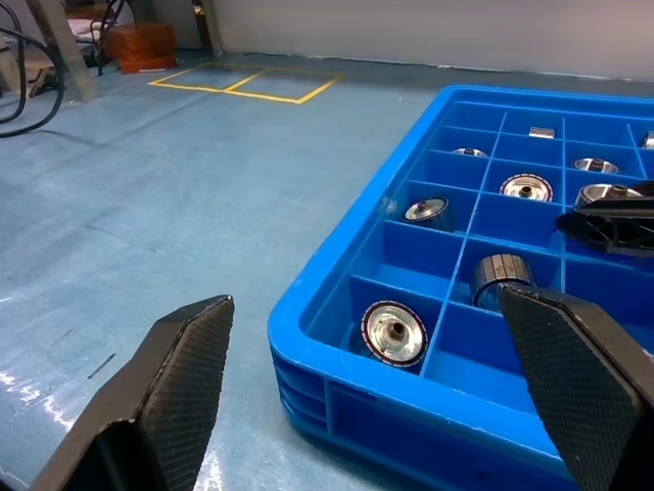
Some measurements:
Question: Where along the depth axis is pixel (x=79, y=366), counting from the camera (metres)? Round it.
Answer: roughly 0.25 m

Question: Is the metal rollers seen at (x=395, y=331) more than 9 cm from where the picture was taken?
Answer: yes

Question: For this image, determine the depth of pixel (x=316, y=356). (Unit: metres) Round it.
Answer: roughly 0.16 m

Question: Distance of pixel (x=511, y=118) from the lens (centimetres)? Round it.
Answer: roughly 41 cm

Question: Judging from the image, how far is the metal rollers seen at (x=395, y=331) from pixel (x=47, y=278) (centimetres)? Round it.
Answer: roughly 28 cm

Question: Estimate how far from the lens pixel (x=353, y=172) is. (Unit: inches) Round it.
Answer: roughly 17 in

